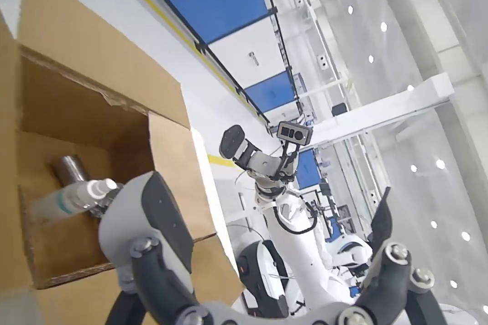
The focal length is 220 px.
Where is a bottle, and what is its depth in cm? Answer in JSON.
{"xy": [76, 198], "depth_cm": 26.4}
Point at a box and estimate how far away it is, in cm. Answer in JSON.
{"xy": [71, 86], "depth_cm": 25.9}
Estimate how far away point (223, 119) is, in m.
3.249
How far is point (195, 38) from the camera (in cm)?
288.2
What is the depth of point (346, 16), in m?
5.956
